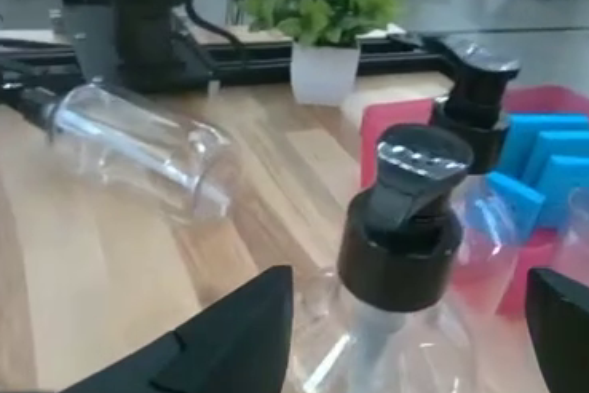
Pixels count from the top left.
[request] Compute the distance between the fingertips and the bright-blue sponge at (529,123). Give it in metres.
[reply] It measures 0.379 m.
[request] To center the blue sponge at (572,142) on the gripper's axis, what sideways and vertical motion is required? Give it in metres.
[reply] Shift 0.169 m to the right and 0.055 m down.
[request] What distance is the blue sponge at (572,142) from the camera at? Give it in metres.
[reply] About 0.441 m.
